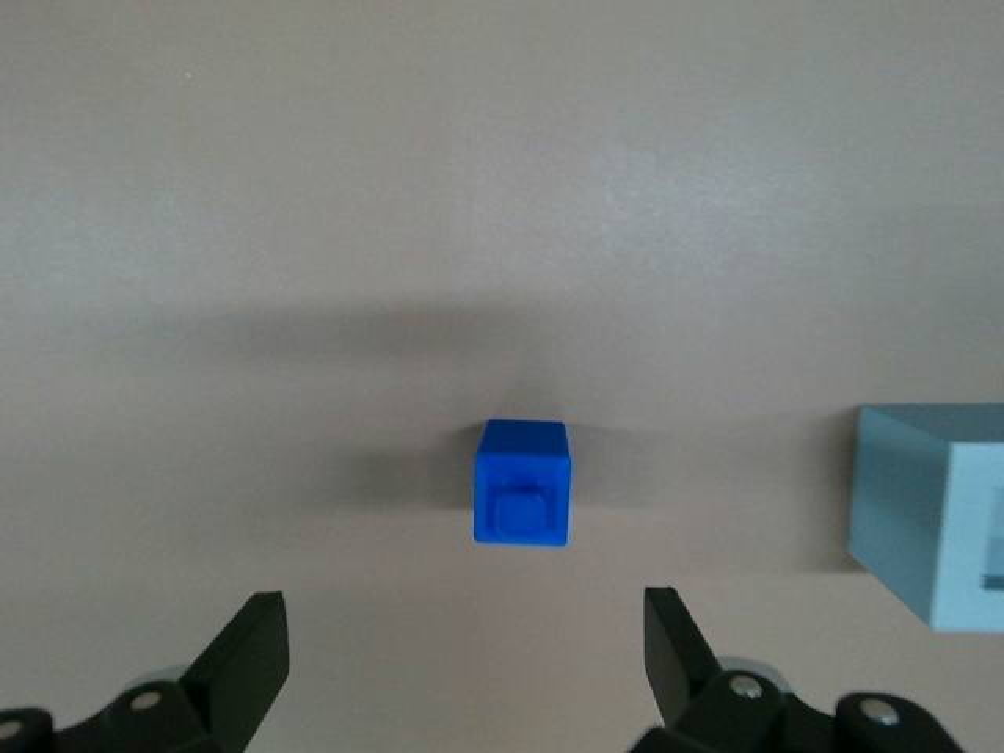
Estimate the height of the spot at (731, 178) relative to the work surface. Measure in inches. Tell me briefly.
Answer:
Its height is 0.0 in.
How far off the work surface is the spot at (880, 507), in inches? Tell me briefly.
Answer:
Its height is 1.3 in.
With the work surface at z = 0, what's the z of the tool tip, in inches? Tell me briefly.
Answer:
The tips are 7.8 in up.
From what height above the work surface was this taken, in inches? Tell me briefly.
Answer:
The camera is at 13.5 in.
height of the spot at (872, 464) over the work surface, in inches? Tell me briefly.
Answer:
Its height is 0.8 in.
